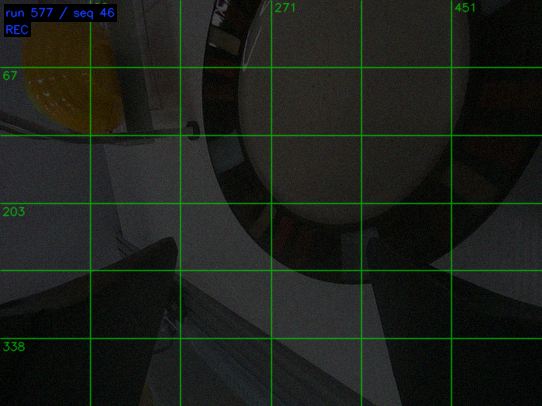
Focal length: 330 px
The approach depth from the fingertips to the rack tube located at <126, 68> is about 25.9 centimeters.
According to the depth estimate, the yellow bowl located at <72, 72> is 32.5 centimeters from the camera.
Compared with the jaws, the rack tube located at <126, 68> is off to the left.
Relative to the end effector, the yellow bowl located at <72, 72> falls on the left.
